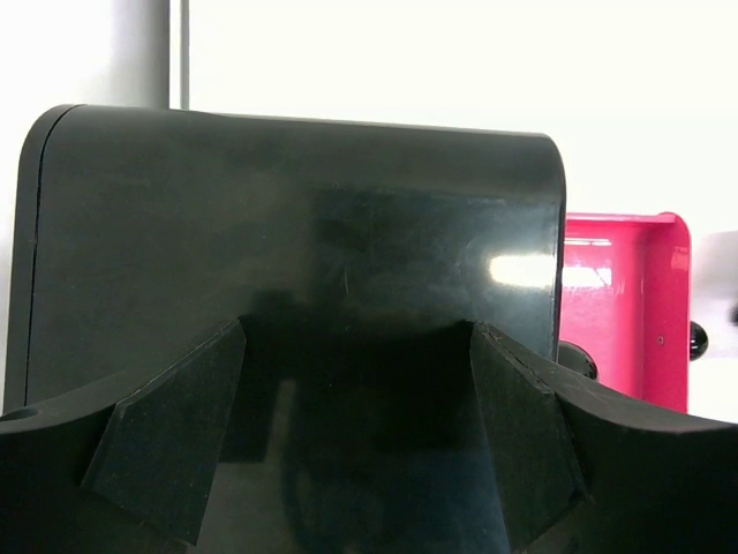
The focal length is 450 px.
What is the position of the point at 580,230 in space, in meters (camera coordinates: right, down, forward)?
(0.150, -0.034, 0.325)

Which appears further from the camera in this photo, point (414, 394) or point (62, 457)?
point (414, 394)

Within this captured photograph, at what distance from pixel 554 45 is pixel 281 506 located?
351 mm

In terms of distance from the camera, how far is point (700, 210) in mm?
334

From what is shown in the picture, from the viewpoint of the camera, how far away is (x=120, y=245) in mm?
147

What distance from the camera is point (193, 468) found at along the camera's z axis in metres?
0.11

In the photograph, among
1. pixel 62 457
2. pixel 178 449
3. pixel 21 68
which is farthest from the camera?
pixel 21 68

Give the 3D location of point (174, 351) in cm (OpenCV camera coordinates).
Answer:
(-5.1, 1.9, 11.5)

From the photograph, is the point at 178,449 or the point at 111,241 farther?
the point at 111,241

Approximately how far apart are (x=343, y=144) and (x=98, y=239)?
0.09 meters

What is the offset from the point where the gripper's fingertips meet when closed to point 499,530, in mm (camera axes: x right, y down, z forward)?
(49, 66, 0)

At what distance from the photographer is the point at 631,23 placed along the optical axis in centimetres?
33.4

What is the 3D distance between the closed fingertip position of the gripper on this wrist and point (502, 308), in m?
0.05

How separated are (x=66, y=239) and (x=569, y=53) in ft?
1.13

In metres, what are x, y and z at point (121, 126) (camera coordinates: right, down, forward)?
(-0.084, -0.050, 0.150)

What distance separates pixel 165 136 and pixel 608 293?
0.31m

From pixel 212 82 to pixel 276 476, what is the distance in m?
0.29

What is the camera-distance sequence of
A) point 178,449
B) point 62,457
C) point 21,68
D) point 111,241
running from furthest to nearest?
point 21,68
point 111,241
point 178,449
point 62,457

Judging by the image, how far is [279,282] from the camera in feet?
0.48

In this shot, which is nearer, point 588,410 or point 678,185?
point 588,410

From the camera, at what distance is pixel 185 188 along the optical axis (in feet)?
0.48

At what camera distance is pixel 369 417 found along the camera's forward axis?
14.9cm

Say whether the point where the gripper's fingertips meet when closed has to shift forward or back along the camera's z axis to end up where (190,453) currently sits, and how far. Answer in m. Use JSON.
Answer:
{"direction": "back", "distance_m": 0.039}

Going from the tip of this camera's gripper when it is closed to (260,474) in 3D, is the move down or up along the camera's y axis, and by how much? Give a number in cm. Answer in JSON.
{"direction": "down", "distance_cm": 4.5}

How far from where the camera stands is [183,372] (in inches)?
4.19

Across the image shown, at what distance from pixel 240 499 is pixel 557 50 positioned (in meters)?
0.35

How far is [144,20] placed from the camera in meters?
0.33
